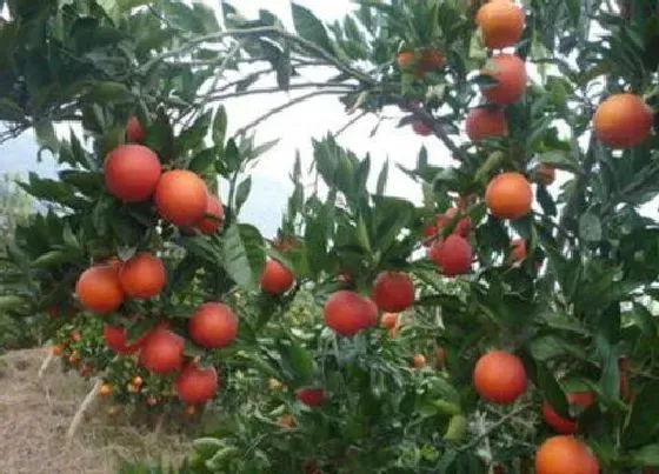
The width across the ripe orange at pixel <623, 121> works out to 0.07 m.
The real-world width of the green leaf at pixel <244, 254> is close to 0.05 m.
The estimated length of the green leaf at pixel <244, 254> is 0.08 m.
